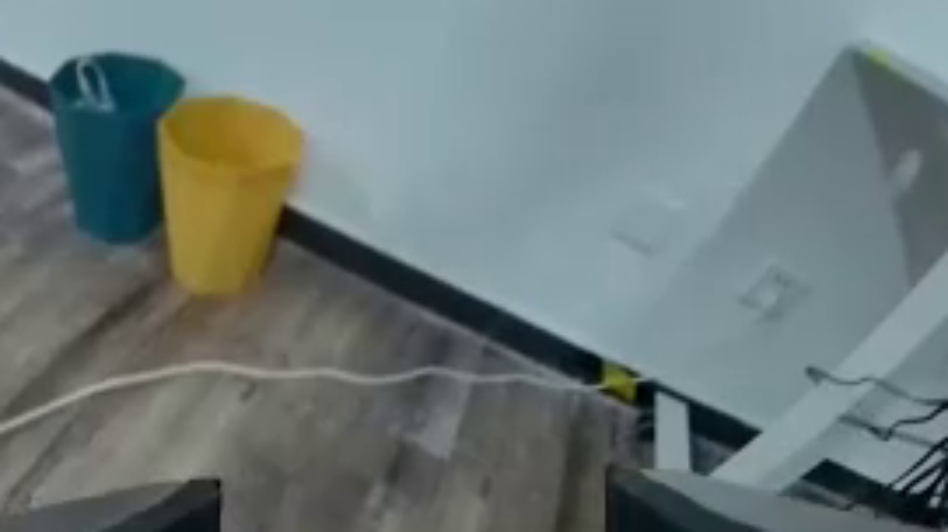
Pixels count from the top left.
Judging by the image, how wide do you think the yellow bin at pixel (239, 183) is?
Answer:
About 19.6 centimetres.
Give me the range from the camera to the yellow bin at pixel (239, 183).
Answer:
About 78.9 centimetres.
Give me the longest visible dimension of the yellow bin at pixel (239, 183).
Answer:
around 35.5 centimetres
